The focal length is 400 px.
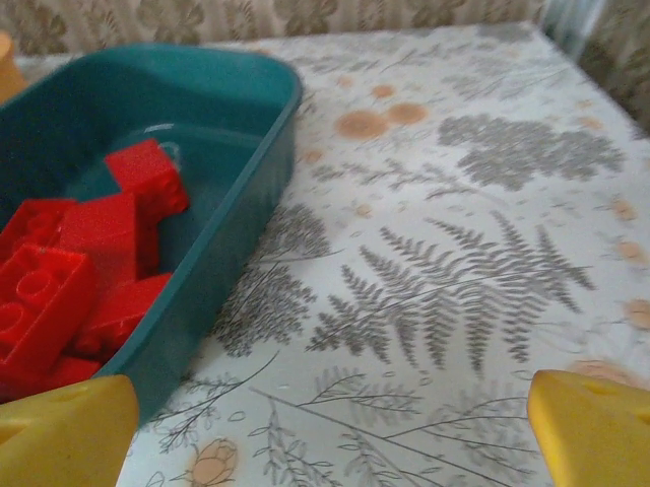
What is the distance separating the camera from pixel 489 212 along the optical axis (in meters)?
0.251

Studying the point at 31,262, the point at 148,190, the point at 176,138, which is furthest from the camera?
the point at 176,138

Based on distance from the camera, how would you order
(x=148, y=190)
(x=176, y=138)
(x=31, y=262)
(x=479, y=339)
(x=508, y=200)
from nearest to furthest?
(x=31, y=262)
(x=479, y=339)
(x=148, y=190)
(x=508, y=200)
(x=176, y=138)

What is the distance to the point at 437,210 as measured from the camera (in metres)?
0.253

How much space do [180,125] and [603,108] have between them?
0.343 m

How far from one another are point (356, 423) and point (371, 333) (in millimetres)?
44

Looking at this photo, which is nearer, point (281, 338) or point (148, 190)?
point (281, 338)

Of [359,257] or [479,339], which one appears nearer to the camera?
[479,339]

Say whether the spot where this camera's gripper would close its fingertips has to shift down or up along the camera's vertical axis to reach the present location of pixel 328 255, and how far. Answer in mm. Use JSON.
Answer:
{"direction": "up", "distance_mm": 29}

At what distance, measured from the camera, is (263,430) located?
0.172 meters

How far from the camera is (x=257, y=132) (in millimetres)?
288

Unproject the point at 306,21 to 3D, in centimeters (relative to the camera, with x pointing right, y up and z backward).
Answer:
(-2.4, 24.2, -42.9)

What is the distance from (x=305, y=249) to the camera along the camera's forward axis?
23.6 centimetres

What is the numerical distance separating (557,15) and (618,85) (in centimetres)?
10.9

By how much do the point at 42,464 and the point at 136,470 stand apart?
0.386 feet

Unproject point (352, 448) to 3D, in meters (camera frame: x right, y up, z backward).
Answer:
(0.011, -0.087, -0.166)

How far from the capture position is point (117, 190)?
0.269 metres

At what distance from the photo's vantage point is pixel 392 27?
44.3 cm

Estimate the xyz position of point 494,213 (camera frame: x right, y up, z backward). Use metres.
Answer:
(0.105, 0.019, -0.251)

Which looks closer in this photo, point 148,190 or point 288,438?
point 288,438

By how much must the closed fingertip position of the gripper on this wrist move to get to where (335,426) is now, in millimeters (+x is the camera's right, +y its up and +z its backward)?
(2, -44, -79)

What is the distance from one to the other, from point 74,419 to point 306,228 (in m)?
0.182

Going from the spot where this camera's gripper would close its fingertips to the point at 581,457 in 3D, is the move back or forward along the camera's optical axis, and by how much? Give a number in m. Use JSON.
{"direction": "back", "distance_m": 0.017}

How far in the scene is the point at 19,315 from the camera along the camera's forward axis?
15.0cm

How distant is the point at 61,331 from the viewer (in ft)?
0.502

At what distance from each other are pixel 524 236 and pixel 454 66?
21.3cm

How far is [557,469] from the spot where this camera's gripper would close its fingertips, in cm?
5.1
